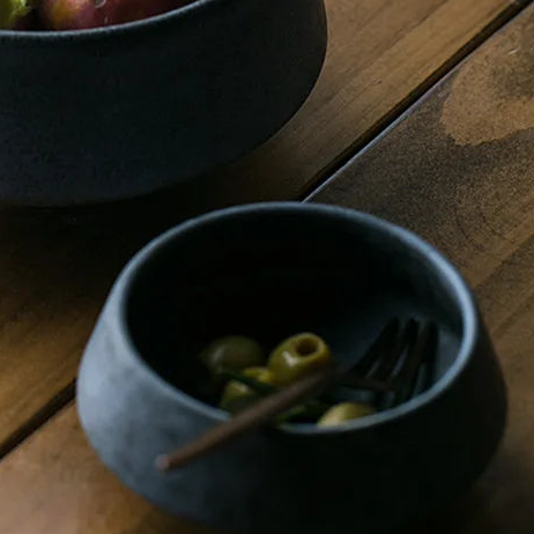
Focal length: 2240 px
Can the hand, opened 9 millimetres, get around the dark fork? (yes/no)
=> no
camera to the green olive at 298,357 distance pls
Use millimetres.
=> 627
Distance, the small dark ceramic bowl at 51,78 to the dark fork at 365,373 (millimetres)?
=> 126
